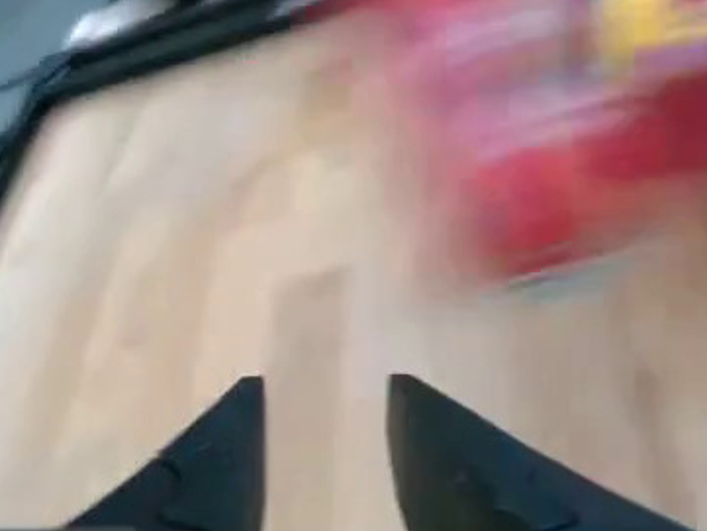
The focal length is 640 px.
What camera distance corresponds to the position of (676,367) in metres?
0.306

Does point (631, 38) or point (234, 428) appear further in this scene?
point (631, 38)

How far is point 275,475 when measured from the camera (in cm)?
32.6

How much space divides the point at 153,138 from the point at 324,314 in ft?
0.906

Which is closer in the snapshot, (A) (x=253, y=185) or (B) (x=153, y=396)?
(B) (x=153, y=396)

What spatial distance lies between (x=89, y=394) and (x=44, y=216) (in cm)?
21.3

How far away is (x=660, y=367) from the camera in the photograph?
0.308 metres

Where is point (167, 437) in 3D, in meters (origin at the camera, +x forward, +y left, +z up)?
(0.357, 0.109, -0.101)

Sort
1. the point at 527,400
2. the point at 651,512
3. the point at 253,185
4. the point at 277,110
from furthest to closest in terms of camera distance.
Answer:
1. the point at 277,110
2. the point at 253,185
3. the point at 527,400
4. the point at 651,512

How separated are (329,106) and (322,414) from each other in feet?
0.852

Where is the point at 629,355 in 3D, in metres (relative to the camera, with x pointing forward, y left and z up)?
(0.316, -0.127, -0.043)

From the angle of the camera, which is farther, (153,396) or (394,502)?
(153,396)

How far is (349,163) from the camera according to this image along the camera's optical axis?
455 mm

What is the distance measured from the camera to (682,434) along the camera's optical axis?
11.34 inches

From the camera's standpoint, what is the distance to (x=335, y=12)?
0.579 meters

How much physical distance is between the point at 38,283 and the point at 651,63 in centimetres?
43.3

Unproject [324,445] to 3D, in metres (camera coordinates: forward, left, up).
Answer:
(0.329, 0.016, -0.094)

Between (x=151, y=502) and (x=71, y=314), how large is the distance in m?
0.428

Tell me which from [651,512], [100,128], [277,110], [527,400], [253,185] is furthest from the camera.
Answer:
[100,128]

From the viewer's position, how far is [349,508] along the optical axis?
1.000ft

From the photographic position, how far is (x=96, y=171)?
548 mm

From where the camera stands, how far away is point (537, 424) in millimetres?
307

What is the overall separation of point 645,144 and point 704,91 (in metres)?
0.037
